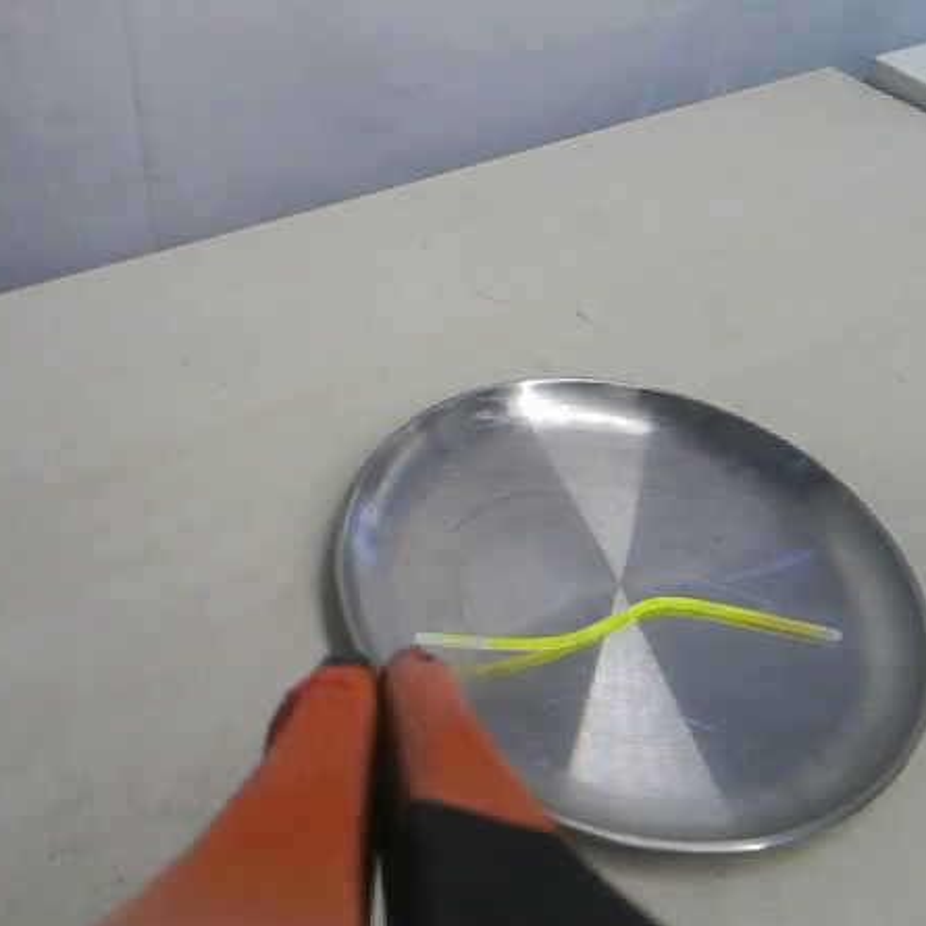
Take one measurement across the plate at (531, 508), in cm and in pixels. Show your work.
Real span ≈ 25.8 cm
Opposite edges: (424, 412), (871, 798)
Span in pixels = √((871 − 424)² + (798 − 412)²) = 591 px
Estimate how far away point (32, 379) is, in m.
0.551
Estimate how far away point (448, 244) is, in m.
0.677
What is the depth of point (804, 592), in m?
0.467
